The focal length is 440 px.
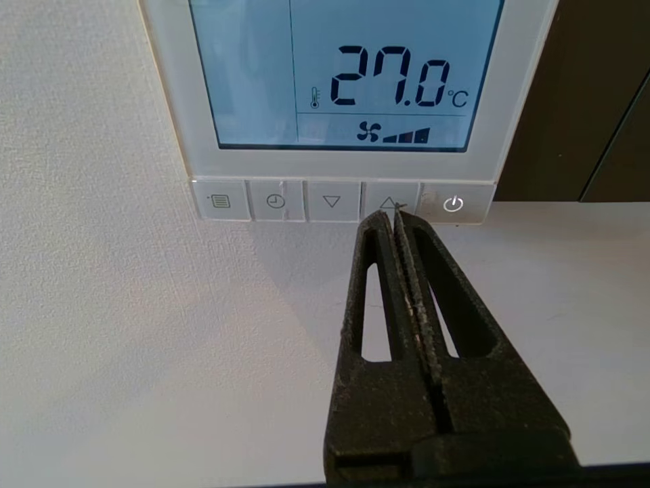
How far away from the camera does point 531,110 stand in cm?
11.2

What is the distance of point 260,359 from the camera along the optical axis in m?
0.226

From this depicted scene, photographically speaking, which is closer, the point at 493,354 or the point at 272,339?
the point at 493,354

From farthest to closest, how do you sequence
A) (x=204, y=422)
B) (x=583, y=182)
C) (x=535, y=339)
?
1. (x=204, y=422)
2. (x=535, y=339)
3. (x=583, y=182)

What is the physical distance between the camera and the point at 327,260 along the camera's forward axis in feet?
0.562

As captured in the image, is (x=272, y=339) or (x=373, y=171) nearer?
(x=373, y=171)

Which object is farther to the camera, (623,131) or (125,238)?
(125,238)

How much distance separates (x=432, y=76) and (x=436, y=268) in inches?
1.76

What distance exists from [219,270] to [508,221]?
0.113 meters

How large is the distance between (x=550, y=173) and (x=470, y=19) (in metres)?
0.057

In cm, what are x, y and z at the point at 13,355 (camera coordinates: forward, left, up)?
(22.2, 15.7, -5.6)

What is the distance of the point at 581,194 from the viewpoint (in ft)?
0.431

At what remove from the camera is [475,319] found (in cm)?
9.3

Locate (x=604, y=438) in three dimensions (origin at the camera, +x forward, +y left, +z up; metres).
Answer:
(0.284, -0.185, -0.128)

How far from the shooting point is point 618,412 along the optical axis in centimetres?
26.2

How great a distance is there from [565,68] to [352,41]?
0.176ft

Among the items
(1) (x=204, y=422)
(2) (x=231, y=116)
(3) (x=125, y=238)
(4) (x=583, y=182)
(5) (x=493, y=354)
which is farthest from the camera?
(1) (x=204, y=422)

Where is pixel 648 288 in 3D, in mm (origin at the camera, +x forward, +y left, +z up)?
(188, -141, -19)

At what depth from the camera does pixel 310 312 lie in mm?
196

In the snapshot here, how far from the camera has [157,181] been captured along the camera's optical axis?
0.149m

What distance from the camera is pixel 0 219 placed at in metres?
0.161

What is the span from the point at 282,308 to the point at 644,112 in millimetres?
146
